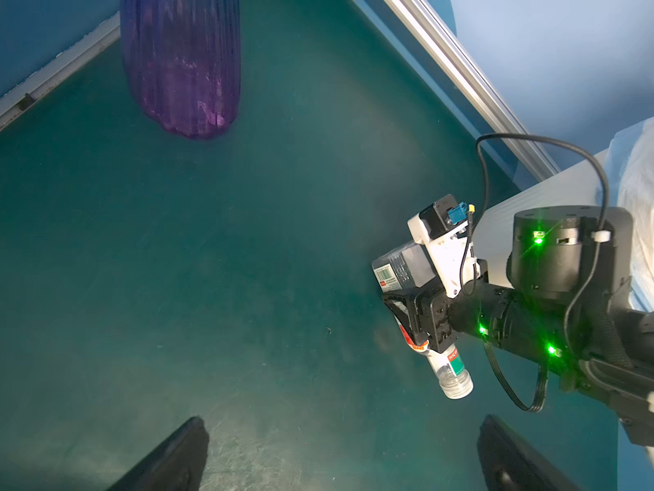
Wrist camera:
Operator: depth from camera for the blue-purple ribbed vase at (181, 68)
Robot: approximately 25.1 cm
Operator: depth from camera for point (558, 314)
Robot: approximately 18.8 cm
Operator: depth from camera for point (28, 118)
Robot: approximately 26.8 cm
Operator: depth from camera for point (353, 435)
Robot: approximately 32.1 cm
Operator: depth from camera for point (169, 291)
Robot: approximately 27.9 cm
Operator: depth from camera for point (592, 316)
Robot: approximately 17.0 cm
